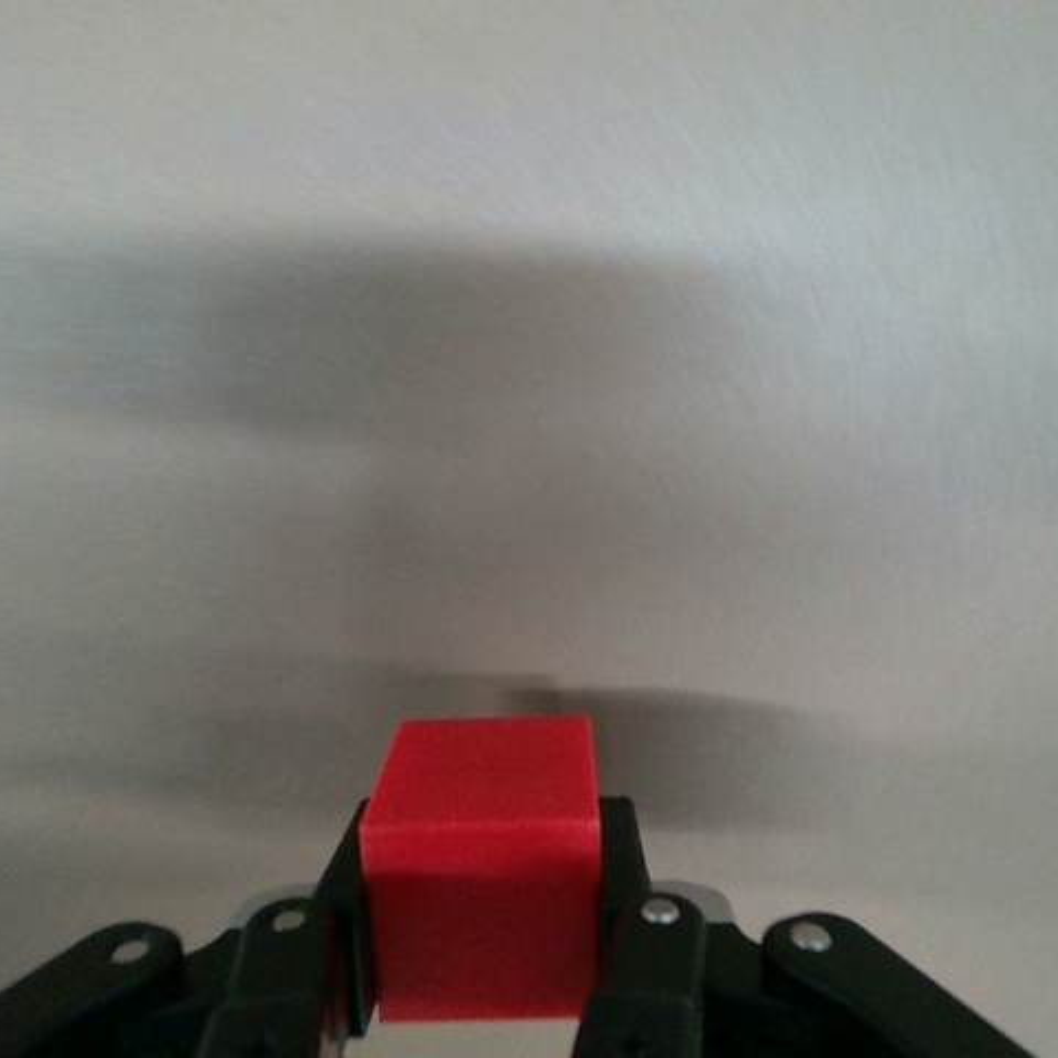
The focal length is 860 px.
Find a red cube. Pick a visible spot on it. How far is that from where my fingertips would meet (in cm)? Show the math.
Where the fingertips would meet: at (496, 842), depth: about 16.4 cm
Red cube: at (481, 825), depth: about 11.7 cm
Forward = object depth - fingertip depth = 11.7 - 16.4 = -4.7 cm
Right of the fingertips: about 0.1 cm
Down from the fingertips: about -1.9 cm
Total distance = sqrt(forward^2 + right^2 + down^2) = sqrt((-4.7)^2 + 0.1^2 + (-1.9)^2) = 5.1 cm
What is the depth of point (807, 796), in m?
0.174
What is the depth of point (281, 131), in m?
0.147
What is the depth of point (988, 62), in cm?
13.8
